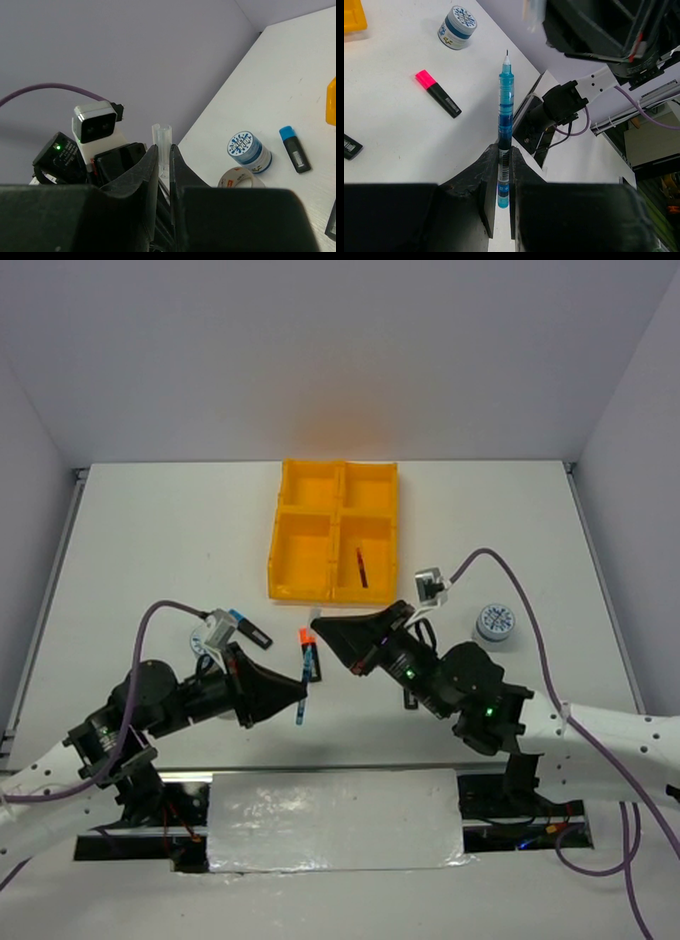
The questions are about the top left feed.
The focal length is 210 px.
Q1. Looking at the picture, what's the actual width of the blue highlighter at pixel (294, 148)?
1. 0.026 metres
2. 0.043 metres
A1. 1

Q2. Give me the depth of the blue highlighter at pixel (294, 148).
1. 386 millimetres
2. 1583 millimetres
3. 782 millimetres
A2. 1

